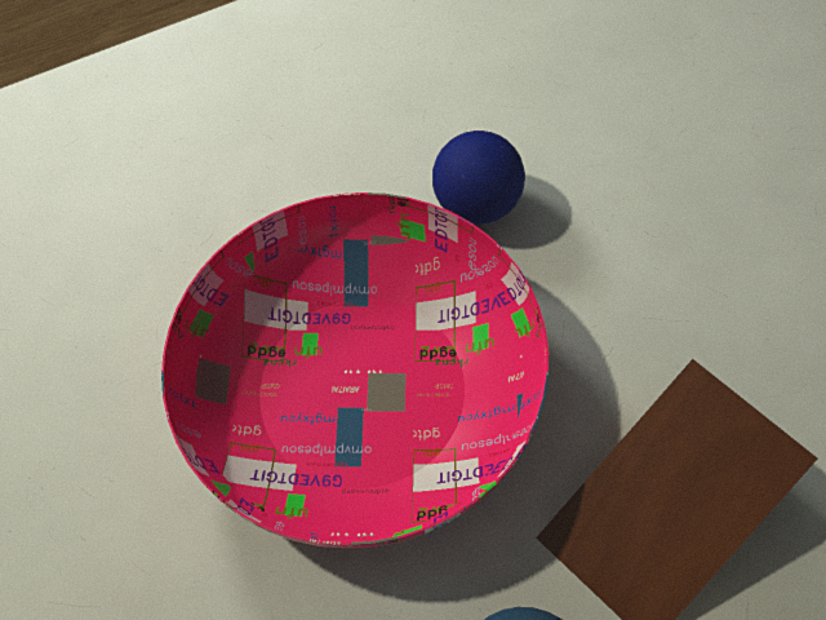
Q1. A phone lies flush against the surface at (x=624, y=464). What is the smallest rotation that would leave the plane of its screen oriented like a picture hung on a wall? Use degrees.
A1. 68

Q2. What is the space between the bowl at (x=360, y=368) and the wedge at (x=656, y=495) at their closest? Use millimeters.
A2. 41

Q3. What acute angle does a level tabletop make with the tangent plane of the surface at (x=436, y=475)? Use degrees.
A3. 28

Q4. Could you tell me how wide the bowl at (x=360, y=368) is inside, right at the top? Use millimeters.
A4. 201

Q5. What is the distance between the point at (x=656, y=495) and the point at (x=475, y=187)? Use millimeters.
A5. 199

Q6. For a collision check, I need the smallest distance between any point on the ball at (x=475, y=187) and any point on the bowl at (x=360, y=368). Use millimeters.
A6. 20

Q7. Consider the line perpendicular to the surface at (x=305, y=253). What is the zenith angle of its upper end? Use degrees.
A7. 43

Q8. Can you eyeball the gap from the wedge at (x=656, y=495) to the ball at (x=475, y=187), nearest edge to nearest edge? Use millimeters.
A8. 142

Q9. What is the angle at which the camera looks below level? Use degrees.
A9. 62

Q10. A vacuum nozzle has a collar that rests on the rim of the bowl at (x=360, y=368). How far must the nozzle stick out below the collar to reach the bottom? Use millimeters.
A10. 49

